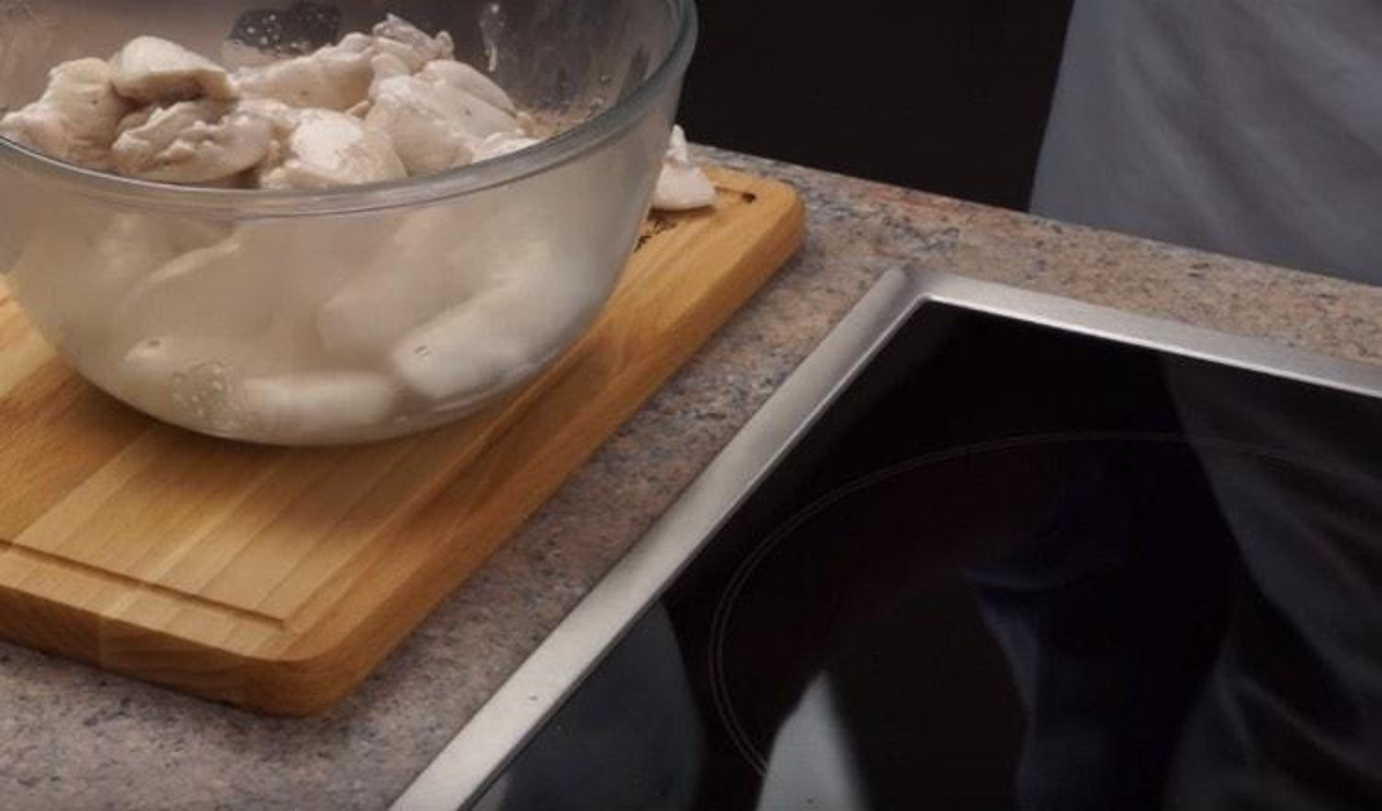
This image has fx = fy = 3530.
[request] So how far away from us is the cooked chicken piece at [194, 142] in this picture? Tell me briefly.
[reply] About 1154 millimeters.
